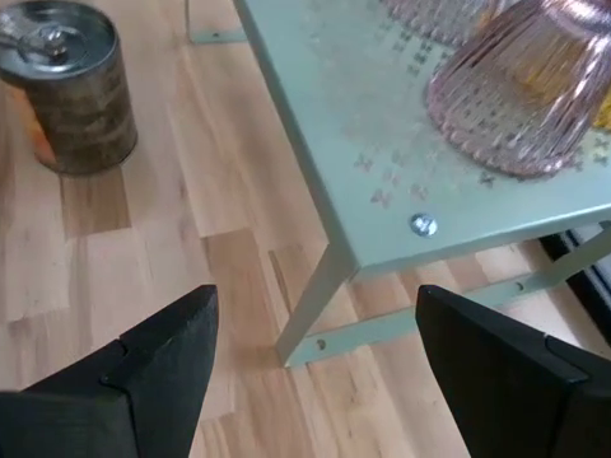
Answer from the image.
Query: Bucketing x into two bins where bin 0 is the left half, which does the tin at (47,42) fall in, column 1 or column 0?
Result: column 0
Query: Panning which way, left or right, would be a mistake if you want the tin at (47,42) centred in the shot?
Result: right
